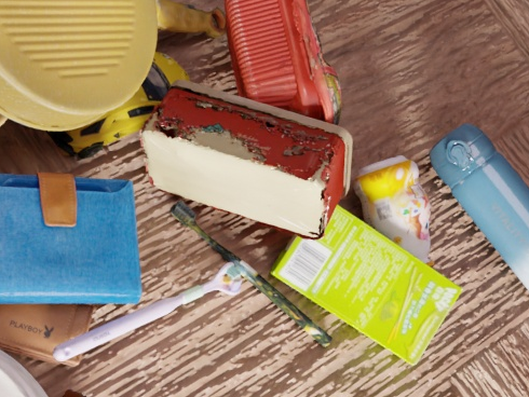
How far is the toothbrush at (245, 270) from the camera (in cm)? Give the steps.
Opposite edges: (173, 204), (328, 344)
True size across the line of sight ≈ 18.5 cm
Size in pixels = √((328 - 173)² + (344 - 204)²) = 209 px
Focal length ≈ 990 px
Depth = focal length × true size / size in pixels = 990 × 18.5 / 209 = 87.6 cm
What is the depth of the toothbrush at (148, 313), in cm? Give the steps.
Opposite edges: (59, 362), (241, 274)
True size across the line of sight ≈ 16.6 cm
Size in pixels = √((241 - 59)² + (362 - 274)²) = 202 px
Depth = focal length × true size / size in pixels = 990 × 16.6 / 202 = 81.4 cm
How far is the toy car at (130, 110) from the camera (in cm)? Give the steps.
Opposite edges: (66, 152), (181, 66)
True size across the line of sight ≈ 12.7 cm
Size in pixels = √((181 - 66)² + (152 - 66)²) = 144 px
Depth = focal length × true size / size in pixels = 990 × 12.7 / 144 = 87.3 cm
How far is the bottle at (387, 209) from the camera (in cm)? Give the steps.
Opposite edges: (387, 158), (422, 262)
True size across the line of sight ≈ 10.3 cm
Size in pixels = √((422 - 387)² + (262 - 158)²) = 110 px
Depth = focal length × true size / size in pixels = 990 × 10.3 / 110 = 92.7 cm
